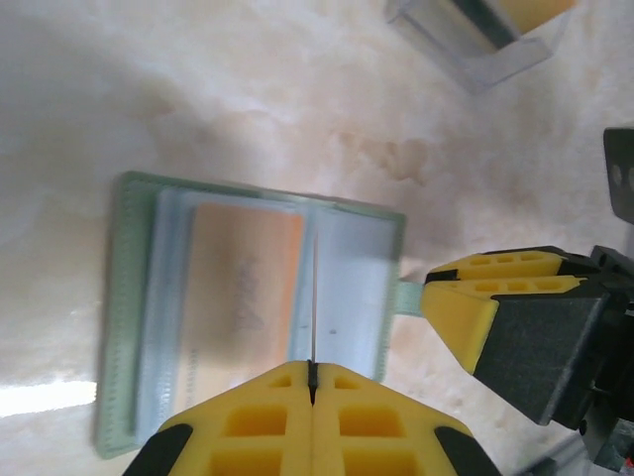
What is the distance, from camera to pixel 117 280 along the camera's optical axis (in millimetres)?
138

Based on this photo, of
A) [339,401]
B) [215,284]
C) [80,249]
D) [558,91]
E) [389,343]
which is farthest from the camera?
[558,91]

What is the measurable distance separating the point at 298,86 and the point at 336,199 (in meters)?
0.058

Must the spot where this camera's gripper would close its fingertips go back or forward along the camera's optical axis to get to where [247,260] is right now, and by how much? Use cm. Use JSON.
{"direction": "forward", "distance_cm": 7.0}

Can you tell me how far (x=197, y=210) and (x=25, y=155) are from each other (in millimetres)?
57

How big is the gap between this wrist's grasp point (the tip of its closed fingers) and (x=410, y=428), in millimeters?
34

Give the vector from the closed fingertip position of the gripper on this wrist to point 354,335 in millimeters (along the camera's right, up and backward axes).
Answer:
(23, -18, -122)

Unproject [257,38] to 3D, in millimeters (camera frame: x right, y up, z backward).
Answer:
(-22, 84, -161)

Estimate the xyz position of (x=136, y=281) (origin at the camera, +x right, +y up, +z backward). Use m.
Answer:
(-0.064, -0.015, -0.142)

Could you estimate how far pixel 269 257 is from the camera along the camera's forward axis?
0.171 meters

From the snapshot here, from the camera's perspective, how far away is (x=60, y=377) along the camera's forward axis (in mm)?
131

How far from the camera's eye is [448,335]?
17.0 cm

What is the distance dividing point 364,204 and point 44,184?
0.485 ft

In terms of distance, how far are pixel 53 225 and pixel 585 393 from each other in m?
0.203

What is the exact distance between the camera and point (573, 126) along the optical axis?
402 mm

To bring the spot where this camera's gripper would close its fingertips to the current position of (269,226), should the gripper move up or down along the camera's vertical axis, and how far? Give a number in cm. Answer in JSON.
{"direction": "up", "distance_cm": 4.1}

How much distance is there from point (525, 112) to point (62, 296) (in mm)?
354

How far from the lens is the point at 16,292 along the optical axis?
12.0 centimetres

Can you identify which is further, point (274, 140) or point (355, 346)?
point (355, 346)

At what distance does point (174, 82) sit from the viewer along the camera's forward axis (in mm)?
143

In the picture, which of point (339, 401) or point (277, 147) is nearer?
point (339, 401)

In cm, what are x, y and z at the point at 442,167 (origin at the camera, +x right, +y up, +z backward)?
(8.8, 4.9, -26.0)

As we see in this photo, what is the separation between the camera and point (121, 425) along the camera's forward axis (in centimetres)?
14.5

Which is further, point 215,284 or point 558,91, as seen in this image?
point 558,91

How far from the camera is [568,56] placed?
370 millimetres

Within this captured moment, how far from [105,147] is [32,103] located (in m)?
0.023

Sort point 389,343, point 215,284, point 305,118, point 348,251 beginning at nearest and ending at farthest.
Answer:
point 215,284 < point 305,118 < point 348,251 < point 389,343
